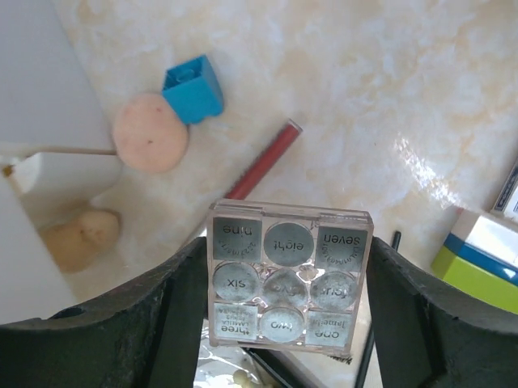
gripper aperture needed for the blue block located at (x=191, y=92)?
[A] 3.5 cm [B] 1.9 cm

A

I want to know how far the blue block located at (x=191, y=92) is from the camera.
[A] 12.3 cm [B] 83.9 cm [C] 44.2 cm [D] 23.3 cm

D

